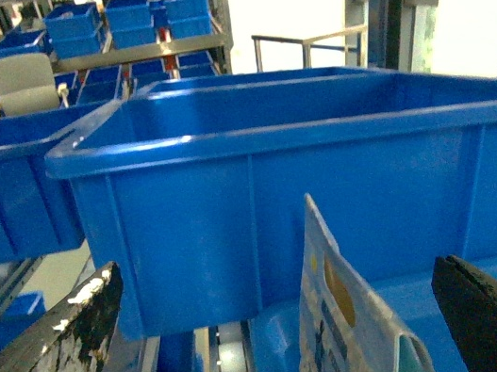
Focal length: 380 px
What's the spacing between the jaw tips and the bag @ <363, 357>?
The separation between the fingertips and the bag @ <363, 357> measures 7.7 centimetres.
